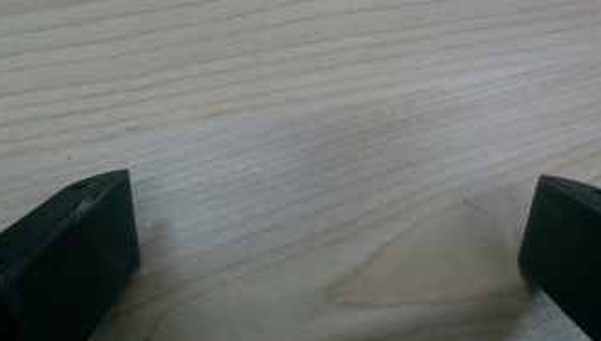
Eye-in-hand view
Point 485,11 appears at a camera distance of 13.4 cm.
Point 520,82 appears at a camera distance of 12.2 cm.
Point 436,4 appears at a camera distance of 13.4 cm.
Point 534,267 appears at a camera distance of 9.2 cm.
Point 514,276 appears at a camera distance of 9.7 cm.
Point 571,196 appears at a camera distance of 7.0 cm.
Straight-line distance, point 514,276 to point 534,267: 0.6 cm.
Point 266,28 is at a depth of 12.8 cm.
